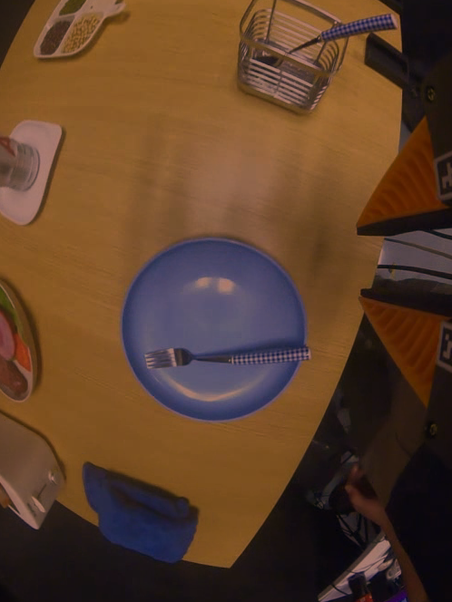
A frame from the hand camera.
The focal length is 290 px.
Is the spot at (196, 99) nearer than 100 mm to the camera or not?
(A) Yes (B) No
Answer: (B) No
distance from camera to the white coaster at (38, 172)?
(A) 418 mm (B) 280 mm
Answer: (B) 280 mm
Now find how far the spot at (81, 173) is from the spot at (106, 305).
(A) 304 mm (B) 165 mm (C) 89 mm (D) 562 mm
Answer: (B) 165 mm
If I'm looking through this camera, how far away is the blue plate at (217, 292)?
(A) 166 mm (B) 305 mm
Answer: (B) 305 mm
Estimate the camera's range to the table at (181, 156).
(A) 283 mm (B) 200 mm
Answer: (A) 283 mm
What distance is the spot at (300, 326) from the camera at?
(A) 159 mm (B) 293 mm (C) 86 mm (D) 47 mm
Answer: (B) 293 mm
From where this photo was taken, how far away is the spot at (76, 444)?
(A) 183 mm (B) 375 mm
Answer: (B) 375 mm
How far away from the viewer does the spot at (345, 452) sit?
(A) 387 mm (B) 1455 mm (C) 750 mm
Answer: (C) 750 mm
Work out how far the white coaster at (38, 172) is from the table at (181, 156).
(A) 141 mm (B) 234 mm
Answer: (B) 234 mm
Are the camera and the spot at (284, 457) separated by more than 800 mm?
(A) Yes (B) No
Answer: (B) No
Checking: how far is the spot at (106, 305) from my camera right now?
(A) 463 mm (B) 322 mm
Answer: (B) 322 mm
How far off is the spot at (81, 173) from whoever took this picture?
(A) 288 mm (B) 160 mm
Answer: (A) 288 mm
